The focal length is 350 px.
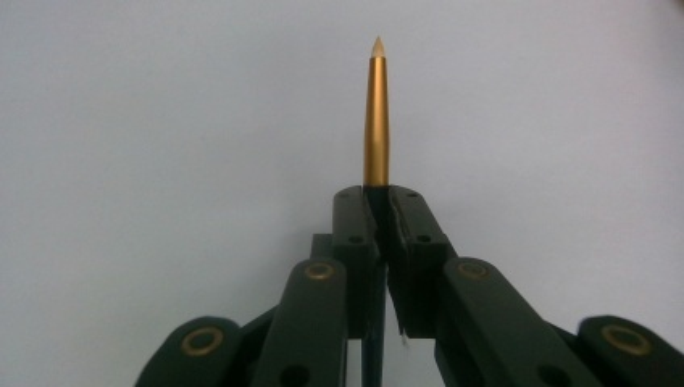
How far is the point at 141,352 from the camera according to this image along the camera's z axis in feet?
0.425

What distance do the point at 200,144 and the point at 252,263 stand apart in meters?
0.051

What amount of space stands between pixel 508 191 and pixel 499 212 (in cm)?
1.1

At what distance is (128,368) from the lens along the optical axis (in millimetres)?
128

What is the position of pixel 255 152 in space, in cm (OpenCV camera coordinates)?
(-3.5, -1.7, 14.1)

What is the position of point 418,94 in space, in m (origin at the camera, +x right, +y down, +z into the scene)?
(0.034, -0.044, 0.155)

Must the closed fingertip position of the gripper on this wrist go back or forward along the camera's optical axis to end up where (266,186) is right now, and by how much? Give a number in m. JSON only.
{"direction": "forward", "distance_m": 0.027}

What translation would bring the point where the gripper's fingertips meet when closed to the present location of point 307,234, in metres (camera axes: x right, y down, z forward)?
(-0.024, 0.009, 0.029)

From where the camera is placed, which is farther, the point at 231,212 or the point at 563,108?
the point at 563,108

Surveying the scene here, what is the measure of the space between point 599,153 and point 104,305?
0.225 meters

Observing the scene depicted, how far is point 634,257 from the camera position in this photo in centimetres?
16.9

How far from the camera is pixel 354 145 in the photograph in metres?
0.148

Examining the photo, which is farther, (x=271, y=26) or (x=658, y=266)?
(x=658, y=266)

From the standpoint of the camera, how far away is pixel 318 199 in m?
0.144

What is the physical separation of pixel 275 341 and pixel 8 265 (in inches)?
5.13

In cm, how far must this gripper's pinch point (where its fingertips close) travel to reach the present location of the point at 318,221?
3.6

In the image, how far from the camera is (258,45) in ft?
0.471

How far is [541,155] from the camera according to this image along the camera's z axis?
0.163 m

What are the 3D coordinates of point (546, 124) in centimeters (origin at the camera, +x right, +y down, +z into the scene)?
(9.6, -3.3, 16.5)

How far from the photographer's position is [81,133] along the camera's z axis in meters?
0.130

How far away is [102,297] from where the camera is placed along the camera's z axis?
128 mm

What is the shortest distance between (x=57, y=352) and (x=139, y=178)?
0.068 metres

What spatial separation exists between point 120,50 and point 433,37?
13.0 centimetres

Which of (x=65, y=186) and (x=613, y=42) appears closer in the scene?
(x=65, y=186)

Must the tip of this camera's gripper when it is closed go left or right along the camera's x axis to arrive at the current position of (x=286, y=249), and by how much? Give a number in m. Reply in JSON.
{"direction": "left", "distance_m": 0.032}
